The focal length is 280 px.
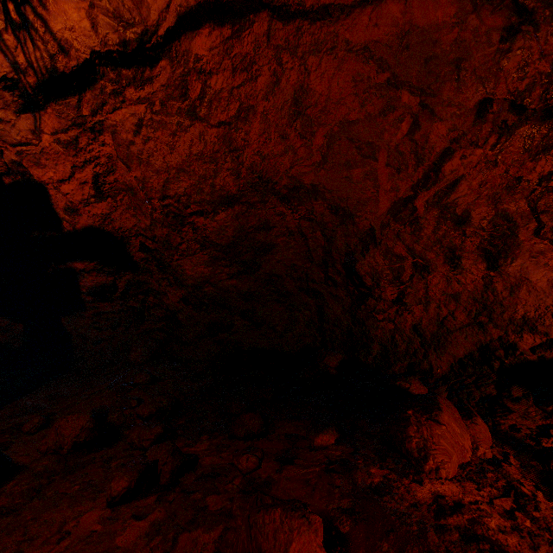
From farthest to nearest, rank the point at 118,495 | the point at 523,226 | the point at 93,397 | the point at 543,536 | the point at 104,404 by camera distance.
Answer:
the point at 93,397 > the point at 104,404 > the point at 523,226 > the point at 118,495 > the point at 543,536

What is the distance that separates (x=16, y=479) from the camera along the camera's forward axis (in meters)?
1.44

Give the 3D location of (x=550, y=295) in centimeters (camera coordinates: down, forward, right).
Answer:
(12, 166, 164)

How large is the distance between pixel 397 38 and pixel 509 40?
61 centimetres

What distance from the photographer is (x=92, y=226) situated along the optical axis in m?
2.30

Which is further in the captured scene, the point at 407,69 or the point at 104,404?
the point at 104,404

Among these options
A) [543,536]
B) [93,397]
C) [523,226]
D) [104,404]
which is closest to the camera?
[543,536]

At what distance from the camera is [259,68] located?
1.82 metres

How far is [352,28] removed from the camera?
5.75 ft

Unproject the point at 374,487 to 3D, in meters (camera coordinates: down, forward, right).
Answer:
(0.81, 1.06, 0.38)

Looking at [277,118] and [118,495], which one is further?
[277,118]

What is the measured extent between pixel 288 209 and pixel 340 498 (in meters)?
1.80

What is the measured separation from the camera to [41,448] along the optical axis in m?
1.55

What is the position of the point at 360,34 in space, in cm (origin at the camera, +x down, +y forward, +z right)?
(-154, 175, 53)

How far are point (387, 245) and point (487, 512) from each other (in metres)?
1.47

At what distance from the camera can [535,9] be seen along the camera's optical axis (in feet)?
4.96

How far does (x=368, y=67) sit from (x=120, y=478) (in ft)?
8.62

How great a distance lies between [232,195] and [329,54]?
1.12 m

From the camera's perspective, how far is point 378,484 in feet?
3.55

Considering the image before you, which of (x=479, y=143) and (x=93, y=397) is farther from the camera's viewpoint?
(x=93, y=397)

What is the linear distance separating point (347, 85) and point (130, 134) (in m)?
1.55

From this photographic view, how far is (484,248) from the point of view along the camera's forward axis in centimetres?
181

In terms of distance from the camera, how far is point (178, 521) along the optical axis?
3.43ft
